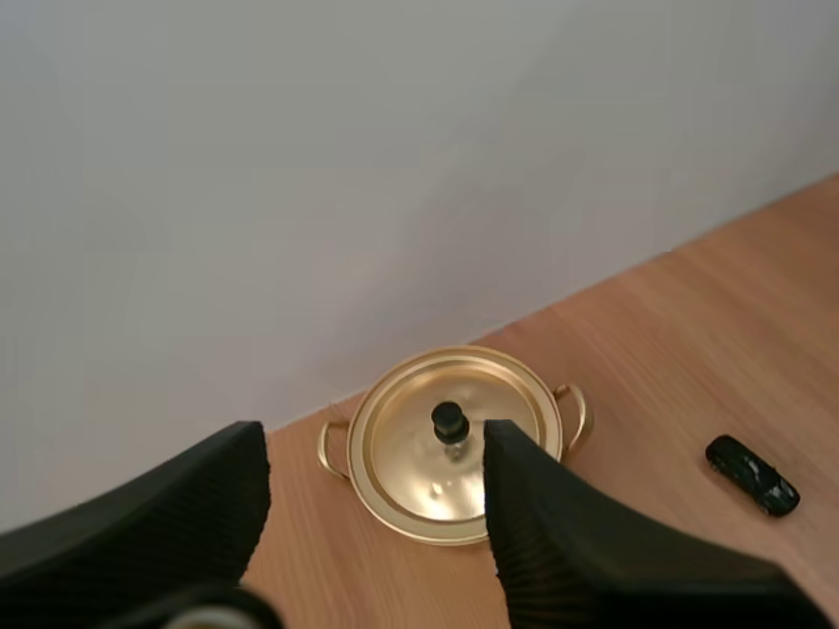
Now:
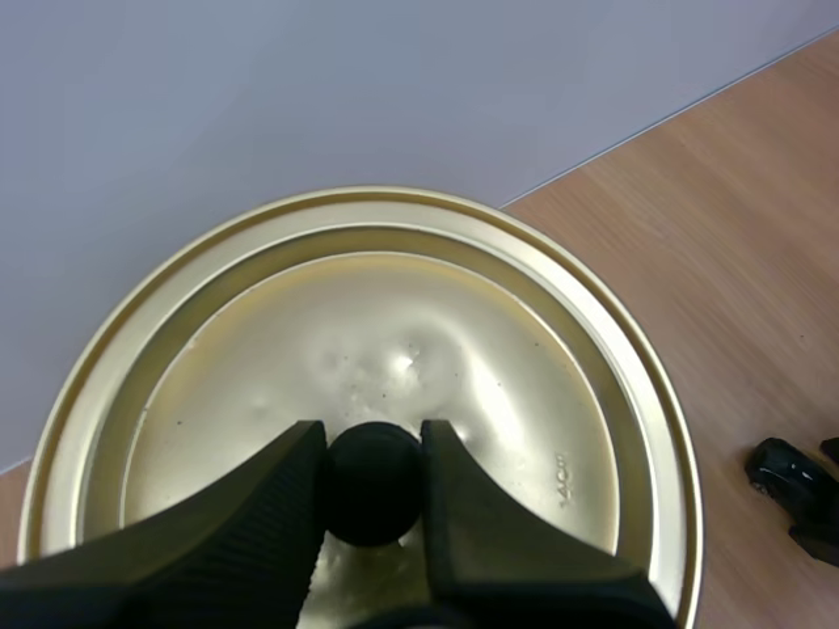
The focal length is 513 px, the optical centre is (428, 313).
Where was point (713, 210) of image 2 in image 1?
[708, 300]
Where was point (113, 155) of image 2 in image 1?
[357, 259]
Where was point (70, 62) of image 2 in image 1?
[351, 226]
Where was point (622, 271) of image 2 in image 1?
[635, 338]
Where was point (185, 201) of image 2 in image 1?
[379, 281]
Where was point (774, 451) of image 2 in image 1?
[721, 441]
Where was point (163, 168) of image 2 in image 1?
[373, 266]
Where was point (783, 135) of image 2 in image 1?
[771, 251]
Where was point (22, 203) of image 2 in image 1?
[323, 278]
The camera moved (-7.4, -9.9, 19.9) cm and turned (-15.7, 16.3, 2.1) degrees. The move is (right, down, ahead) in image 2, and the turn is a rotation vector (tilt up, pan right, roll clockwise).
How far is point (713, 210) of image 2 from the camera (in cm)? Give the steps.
Same point in image 1: (708, 300)
Lens distortion: small
Corrected for the turn = (708, 300) rotated by (15.7, -16.3, -2.1) degrees = (544, 156)
Shift in x = 544 - 713 = -169 px
Pixels from centre = 544 - 428 = 116 px
Depth = (focal length * move right - pixels from centre * move ahead) / shift = (513 * (-7.4) - 116 * 19.9) / (-169) = (-3796.2 - 2308.4) / (-169) = -6104.6 / (-169) = 36.1 cm
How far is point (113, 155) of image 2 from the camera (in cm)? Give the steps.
Same point in image 1: (357, 259)
Lens distortion: small
Corrected for the turn = (357, 259) rotated by (15.7, -16.3, -2.1) degrees = (180, 102)
Shift in x = 180 - 113 = 67 px
Pixels from centre = 180 - 428 = -248 px
Depth = (focal length * move right - pixels from centre * move ahead) / shift = (513 * (-7.4) - (-248) * 19.9) / 67 = (-3796.2 - (-4935.2)) / 67 = 1139 / 67 = 17.0 cm
